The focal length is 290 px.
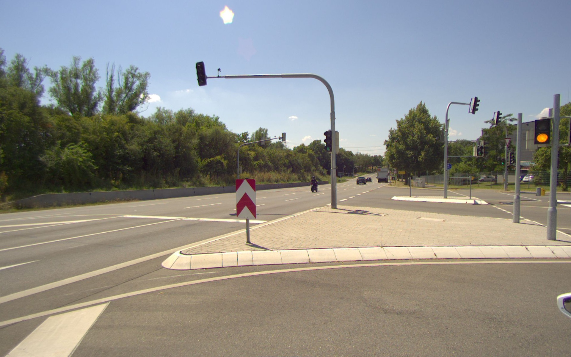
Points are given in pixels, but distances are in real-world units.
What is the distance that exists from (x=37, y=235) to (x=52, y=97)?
32.2 metres

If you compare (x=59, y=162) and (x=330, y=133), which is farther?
(x=59, y=162)

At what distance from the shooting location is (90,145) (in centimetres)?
2305

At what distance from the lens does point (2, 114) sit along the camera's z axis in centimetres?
1961

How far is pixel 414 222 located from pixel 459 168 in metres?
51.6

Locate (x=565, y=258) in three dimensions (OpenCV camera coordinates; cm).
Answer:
(535, 143, 565)

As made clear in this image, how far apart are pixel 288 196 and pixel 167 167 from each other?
15.7m

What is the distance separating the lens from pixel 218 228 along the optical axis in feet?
27.1

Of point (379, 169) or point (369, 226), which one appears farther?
point (379, 169)

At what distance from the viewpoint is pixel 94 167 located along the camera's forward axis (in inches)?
951

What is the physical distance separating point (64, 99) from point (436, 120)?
45.3 metres

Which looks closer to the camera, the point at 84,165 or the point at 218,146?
the point at 84,165

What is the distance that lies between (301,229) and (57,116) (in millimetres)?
24699

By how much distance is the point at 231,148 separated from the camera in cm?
3945

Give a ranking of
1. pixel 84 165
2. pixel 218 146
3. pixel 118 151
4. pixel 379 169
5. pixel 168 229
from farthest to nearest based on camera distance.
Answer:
pixel 379 169, pixel 218 146, pixel 118 151, pixel 84 165, pixel 168 229

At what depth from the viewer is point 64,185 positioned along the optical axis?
20645 mm

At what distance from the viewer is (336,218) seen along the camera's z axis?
8.87m

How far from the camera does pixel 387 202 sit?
51.1ft

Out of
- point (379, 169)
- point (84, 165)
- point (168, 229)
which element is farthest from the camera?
point (379, 169)

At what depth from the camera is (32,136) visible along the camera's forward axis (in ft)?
65.7

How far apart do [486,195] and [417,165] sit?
70.7ft

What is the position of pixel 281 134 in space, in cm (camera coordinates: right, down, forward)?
(-73, -555, 3614)

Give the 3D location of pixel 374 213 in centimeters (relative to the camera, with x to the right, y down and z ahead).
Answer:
(296, 109, 1000)
